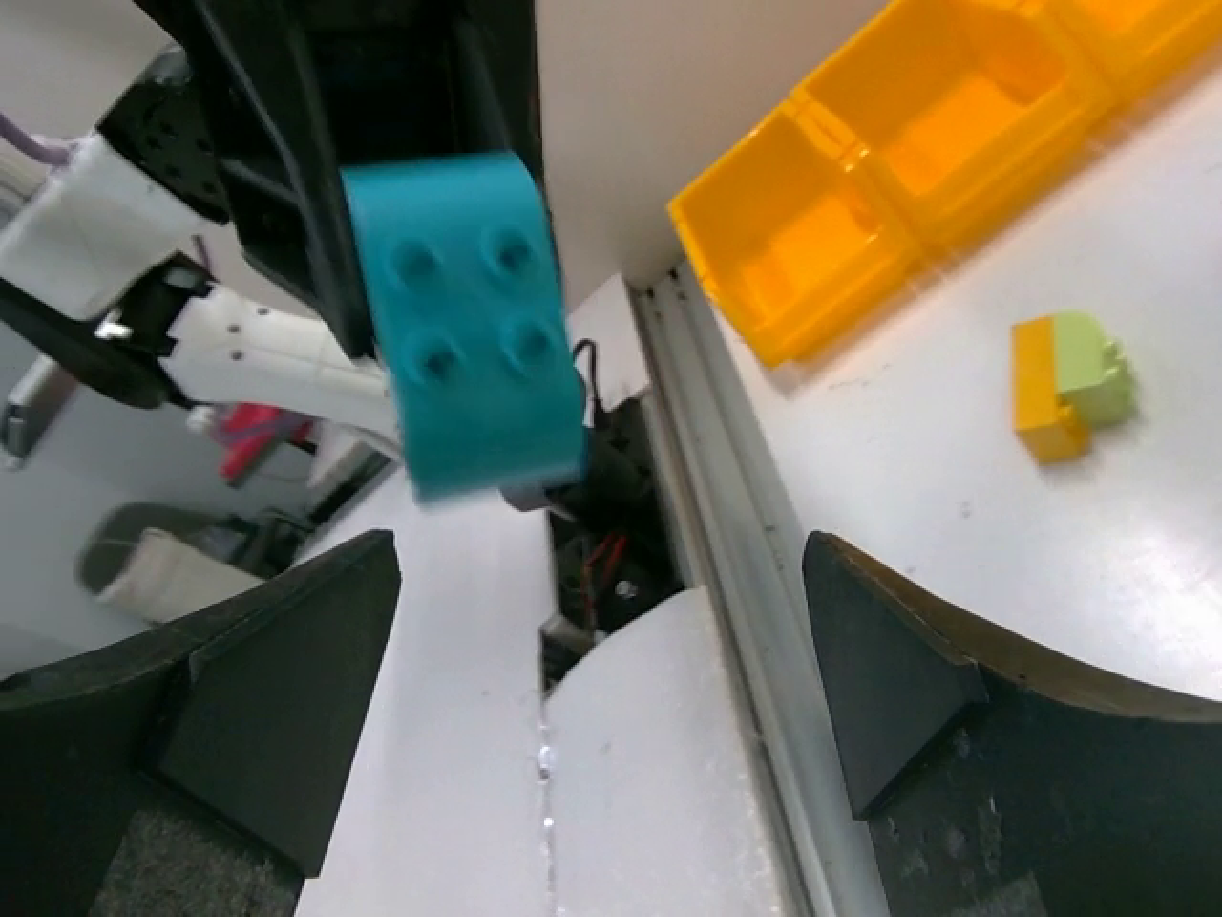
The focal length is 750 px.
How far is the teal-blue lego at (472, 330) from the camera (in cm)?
13.4
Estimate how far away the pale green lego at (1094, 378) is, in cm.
34.4
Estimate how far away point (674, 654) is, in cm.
44.5
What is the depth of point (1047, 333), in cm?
35.3
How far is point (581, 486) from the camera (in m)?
0.508
